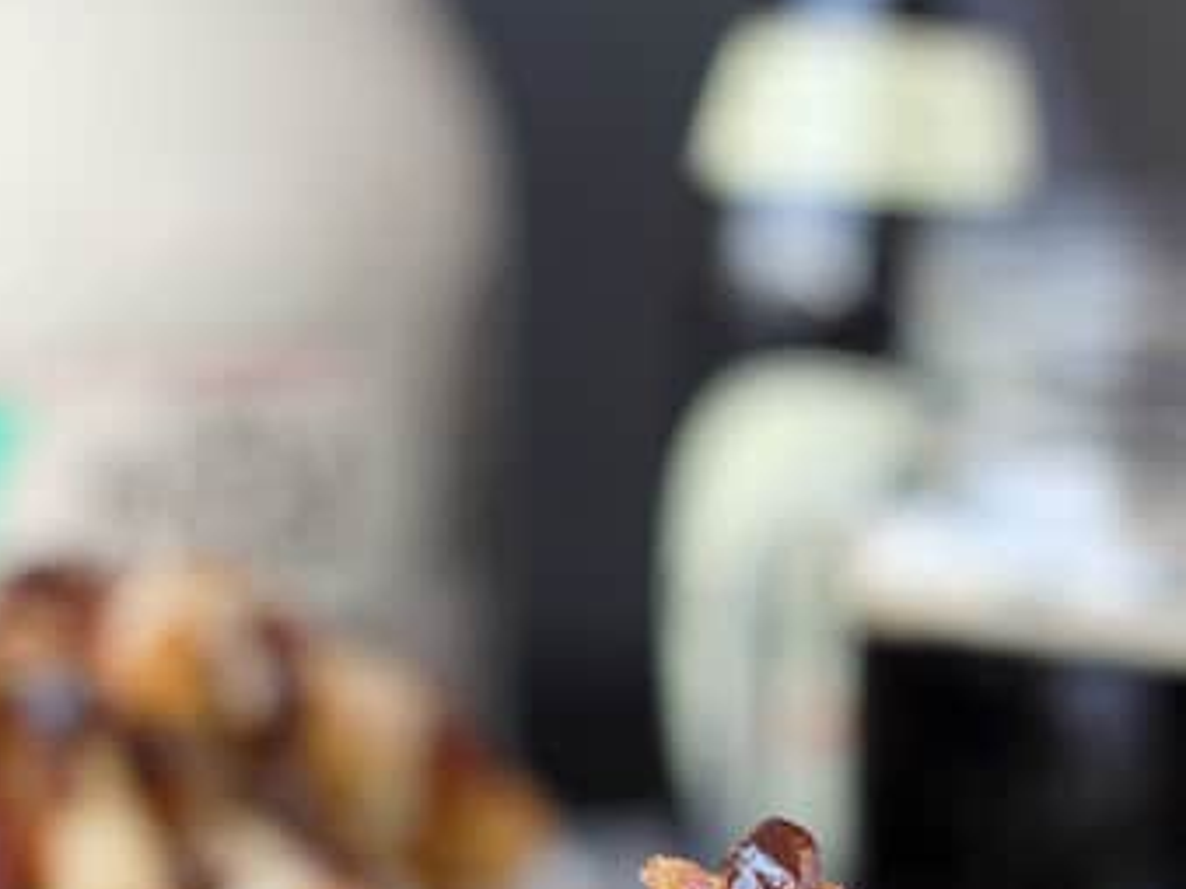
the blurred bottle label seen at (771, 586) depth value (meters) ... 0.910
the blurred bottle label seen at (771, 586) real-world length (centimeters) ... 10.4
